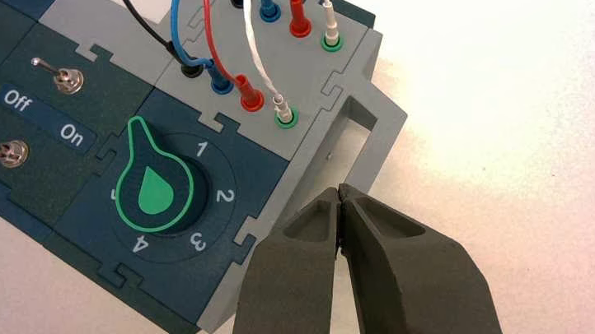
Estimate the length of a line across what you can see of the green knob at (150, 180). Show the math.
Physical size ~ 4.1 cm
Opposite edges: (119, 213), (176, 155)
Size in the image = sqrt((176 - 119)**2 + (213 - 155)**2) = 81 px
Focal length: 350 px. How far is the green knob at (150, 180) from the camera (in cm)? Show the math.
Depth = focal length * physical size / size in the image = 350 * 4.1 / 81 = 17.7 cm
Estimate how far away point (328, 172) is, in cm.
28.7
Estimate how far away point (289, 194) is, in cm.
19.8
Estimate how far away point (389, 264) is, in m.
0.075
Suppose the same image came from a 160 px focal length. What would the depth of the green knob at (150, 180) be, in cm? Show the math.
Depth = focal length * physical size / size in the image = 160 * 4.1 / 81 = 8.1 cm
